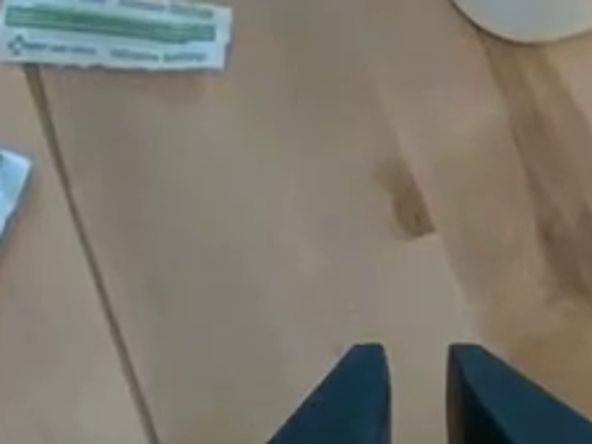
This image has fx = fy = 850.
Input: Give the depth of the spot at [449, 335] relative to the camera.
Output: 9 in
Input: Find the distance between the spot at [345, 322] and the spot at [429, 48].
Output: 3 in
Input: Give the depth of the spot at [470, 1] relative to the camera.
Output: 9 in
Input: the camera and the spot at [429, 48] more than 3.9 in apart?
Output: Yes
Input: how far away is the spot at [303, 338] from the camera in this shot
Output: 8 in
